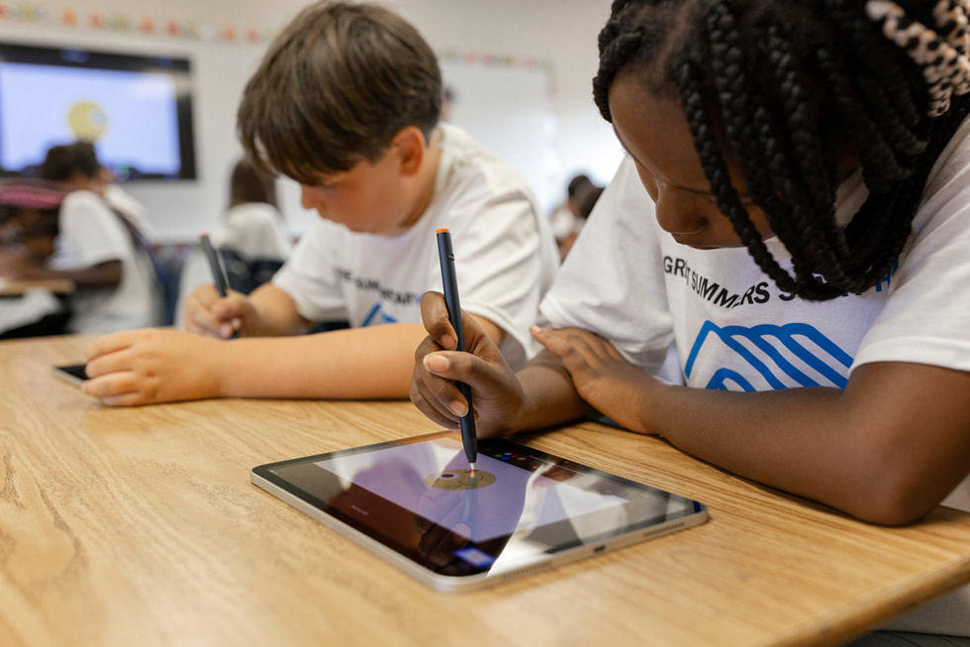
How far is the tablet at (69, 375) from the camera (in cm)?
100.5
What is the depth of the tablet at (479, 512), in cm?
48.1
